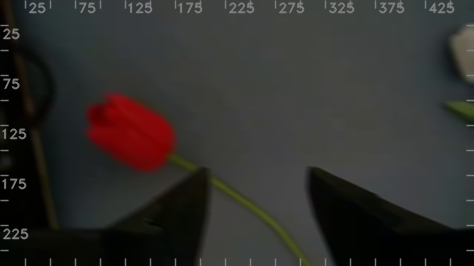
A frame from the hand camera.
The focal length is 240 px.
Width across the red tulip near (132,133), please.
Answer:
That'd be about 31 mm.
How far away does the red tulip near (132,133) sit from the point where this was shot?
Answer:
119 mm or so.
